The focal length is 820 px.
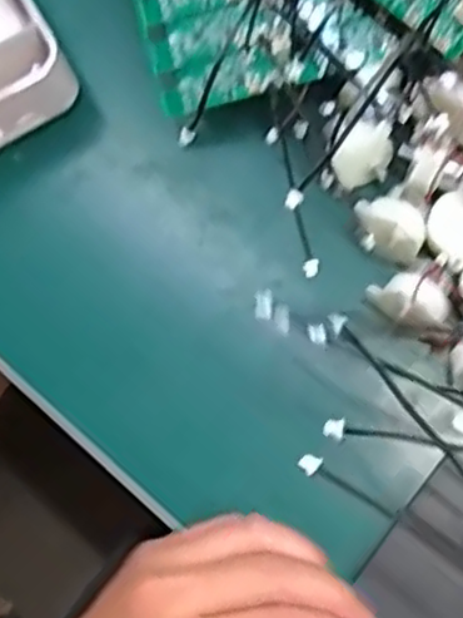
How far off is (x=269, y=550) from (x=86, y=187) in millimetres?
215

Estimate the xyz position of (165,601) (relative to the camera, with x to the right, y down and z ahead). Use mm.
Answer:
(-25, 114, 330)

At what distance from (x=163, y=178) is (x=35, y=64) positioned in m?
0.083

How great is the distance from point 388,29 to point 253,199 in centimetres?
10.8

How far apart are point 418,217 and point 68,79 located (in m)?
0.195

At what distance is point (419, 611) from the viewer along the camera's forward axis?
0.358 metres

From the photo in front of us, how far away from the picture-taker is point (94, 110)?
0.460 metres

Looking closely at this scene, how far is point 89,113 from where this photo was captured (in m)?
0.460

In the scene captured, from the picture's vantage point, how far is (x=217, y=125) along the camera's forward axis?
424 millimetres

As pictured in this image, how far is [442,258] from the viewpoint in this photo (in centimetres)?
37.8

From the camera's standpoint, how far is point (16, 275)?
499mm

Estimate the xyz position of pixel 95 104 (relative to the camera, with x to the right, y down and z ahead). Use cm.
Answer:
(-7.3, -11.2, 45.8)

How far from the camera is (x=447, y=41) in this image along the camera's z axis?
368 millimetres

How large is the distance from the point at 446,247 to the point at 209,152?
13.3 centimetres

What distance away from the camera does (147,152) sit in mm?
432

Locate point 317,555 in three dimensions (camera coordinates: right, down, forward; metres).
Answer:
(0.037, 0.105, 0.353)

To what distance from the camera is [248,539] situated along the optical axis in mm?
346

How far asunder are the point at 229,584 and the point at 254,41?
0.253m
